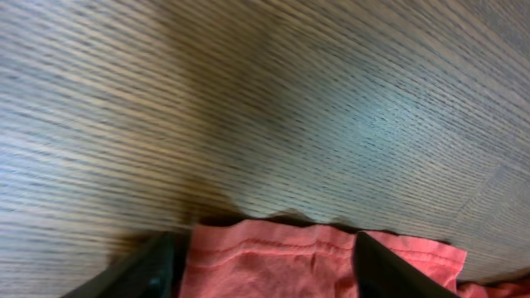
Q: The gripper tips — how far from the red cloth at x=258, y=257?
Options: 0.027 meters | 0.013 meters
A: 0.027 meters
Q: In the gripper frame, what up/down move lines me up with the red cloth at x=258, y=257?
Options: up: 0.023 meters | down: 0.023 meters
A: down: 0.023 meters
